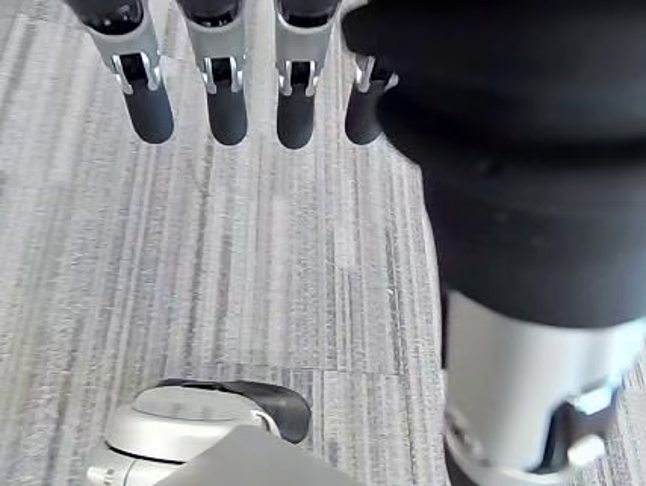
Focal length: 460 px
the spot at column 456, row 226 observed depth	7 centimeters.
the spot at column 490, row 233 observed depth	7 centimeters.
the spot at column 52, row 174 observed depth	56 centimeters.
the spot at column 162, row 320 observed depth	58 centimeters.
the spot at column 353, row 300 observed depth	72 centimeters.
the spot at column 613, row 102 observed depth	6 centimeters.
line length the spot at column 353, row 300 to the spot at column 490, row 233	66 centimeters.
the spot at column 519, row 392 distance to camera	11 centimeters.
